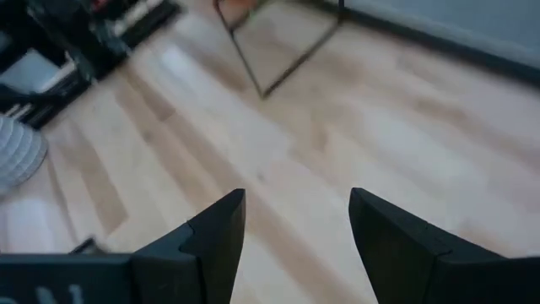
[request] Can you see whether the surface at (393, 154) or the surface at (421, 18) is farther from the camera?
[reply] The surface at (421, 18)
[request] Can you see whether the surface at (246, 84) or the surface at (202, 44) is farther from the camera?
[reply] The surface at (202, 44)
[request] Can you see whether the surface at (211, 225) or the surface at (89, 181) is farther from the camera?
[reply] The surface at (89, 181)
